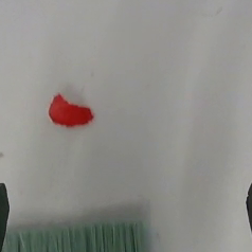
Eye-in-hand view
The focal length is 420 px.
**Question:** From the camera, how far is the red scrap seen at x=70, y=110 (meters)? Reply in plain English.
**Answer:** The estimated depth of the red scrap seen at x=70, y=110 from the camera is 0.329 m.

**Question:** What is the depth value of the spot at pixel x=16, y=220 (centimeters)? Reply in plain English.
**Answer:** The z-distance from the camera to the spot at pixel x=16, y=220 is 32.1 cm.

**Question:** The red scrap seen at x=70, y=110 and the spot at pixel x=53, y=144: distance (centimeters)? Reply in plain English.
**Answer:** Between the red scrap seen at x=70, y=110 and the spot at pixel x=53, y=144, the distance is 3.1 cm.

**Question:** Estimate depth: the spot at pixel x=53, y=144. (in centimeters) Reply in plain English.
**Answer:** The camera is separated from the spot at pixel x=53, y=144 by 33.3 cm.

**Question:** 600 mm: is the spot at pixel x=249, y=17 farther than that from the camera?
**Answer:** No

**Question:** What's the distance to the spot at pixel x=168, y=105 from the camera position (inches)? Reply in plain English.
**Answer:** Measured from the camera, the spot at pixel x=168, y=105 is 12.7 in away.

